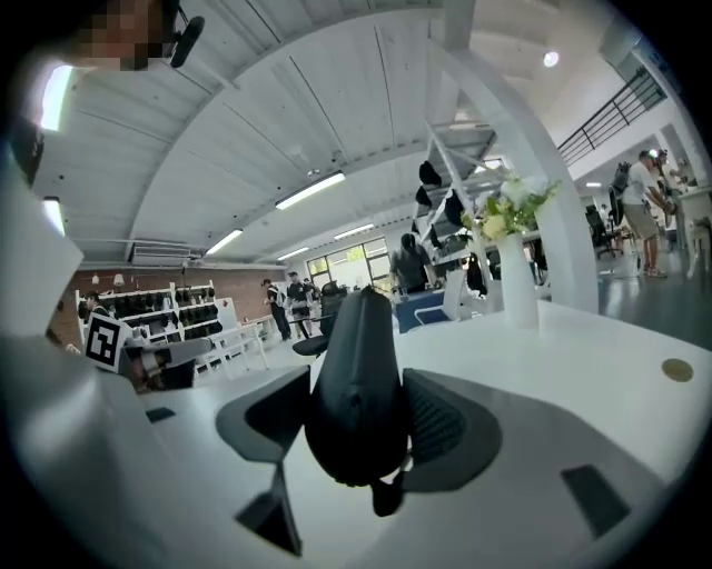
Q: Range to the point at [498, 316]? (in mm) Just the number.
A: 466
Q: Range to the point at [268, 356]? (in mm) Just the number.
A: 3193
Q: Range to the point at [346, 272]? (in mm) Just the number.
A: 4859
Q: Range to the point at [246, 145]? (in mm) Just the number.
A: 1449
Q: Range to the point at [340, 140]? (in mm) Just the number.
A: 1887
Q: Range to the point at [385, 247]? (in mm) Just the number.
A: 4746
